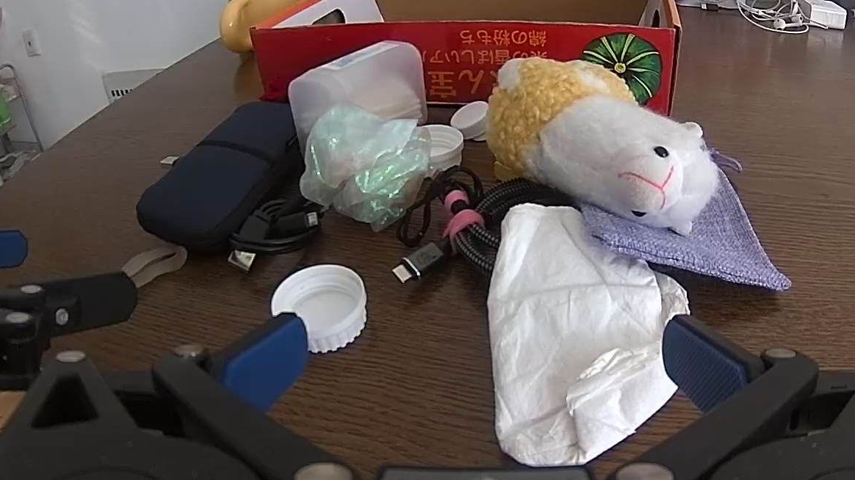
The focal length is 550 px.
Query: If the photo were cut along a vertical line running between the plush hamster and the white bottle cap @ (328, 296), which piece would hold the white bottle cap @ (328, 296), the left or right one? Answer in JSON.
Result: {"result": "left"}
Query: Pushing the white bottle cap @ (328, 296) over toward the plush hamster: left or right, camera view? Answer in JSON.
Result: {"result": "right"}
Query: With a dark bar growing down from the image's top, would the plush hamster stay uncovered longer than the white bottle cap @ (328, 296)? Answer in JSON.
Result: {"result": "no"}
